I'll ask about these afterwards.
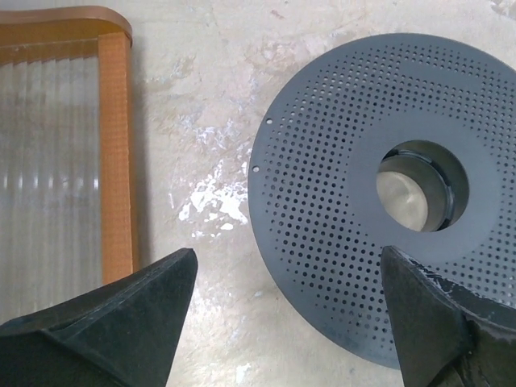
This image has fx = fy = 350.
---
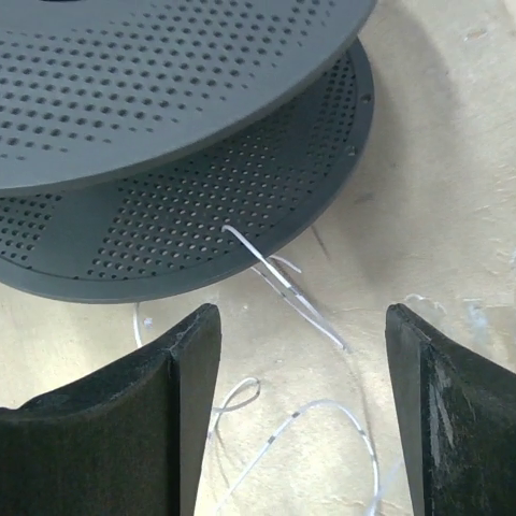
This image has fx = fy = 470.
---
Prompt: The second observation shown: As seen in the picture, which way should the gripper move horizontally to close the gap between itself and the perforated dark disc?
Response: left

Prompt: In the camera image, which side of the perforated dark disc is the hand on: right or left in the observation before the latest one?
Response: left

